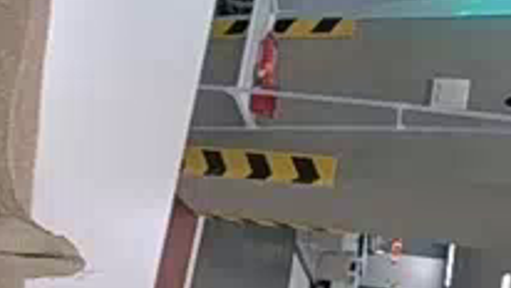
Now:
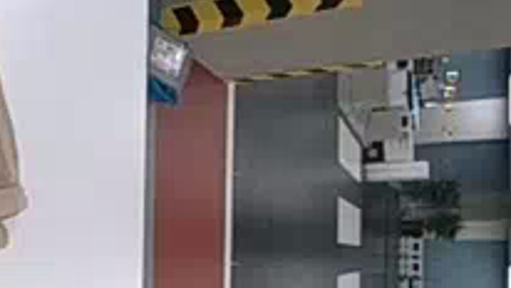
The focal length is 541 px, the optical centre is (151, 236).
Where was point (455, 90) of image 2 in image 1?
[401, 246]
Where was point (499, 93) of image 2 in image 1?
[440, 254]
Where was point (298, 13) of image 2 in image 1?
[276, 180]
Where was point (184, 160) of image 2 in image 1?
hidden
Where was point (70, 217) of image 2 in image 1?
out of view
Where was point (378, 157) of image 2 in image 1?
out of view
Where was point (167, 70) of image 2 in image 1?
hidden
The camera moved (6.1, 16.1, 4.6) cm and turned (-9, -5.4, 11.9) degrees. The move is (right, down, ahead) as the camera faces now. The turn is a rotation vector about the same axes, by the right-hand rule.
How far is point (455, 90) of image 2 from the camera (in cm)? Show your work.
Match in image 1: (401, 246)
Lens distortion: small
Without the rotation = (401, 246) rotated by (9, 5.4, -11.9) degrees = (458, 98)
Parallax in y = 98 - 90 = 8 px, too small to triangulate
Depth ≈ 1146.1 cm
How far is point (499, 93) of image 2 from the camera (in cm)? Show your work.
Match in image 1: (440, 254)
Lens distortion: small
Without the rotation = (440, 254) rotated by (9, 5.4, -11.9) degrees = (503, 97)
Parallax in x = 503 - 499 = 4 px, too small to triangulate
Depth ≈ 1116.8 cm
